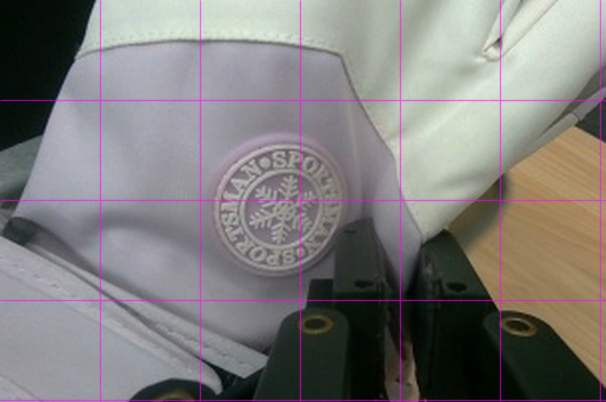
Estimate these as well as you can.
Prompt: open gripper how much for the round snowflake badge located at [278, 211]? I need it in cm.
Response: 2.7

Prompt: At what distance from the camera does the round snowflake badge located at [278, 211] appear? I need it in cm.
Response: 9.1

